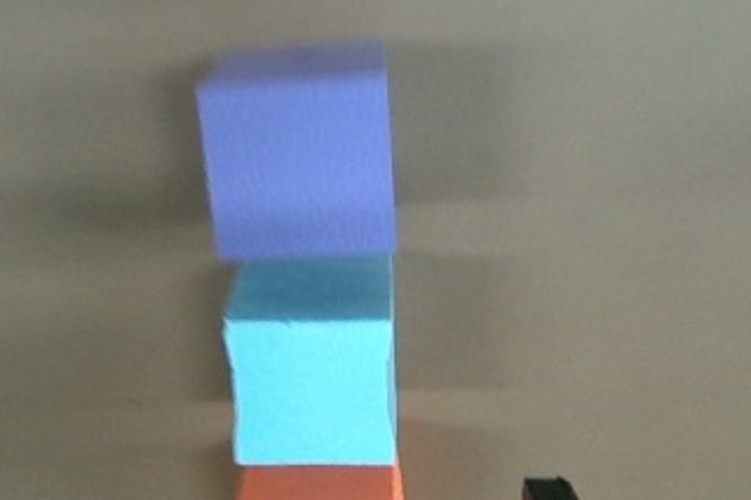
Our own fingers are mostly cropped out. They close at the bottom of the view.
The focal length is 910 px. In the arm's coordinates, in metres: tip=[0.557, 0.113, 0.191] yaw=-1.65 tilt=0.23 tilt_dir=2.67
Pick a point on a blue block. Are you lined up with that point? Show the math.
Blue block: pixel (296, 132)
Spot straight below the gripper: (314, 214)
Gap right in the image ≈ -0.005 m
Gap up in the image ≈ 0.028 m
Image right, in the arm's axes = (cos(yaw), sin(yaw)) = (cos(-1.65), sin(-1.65)) = (-0.079, -0.997)
Image up, in the arm's axes = (-sin(yaw), cos(yaw)) = (0.997, -0.079)
Move = gap right * image right + gap up * image up = -0.005 * (-0.079, -0.997) + 0.028 * (0.997, -0.079) = (0.028, 0.003) m
Goal = tip + move = (0.557, 0.113) + (0.028, 0.003) = (0.585, 0.116) m
Length of the move = sqrt(0.028^2 + 0.003^2) = 0.028 m
Lined up (within 0.02 m)? 0.028 >= 0.02, so no
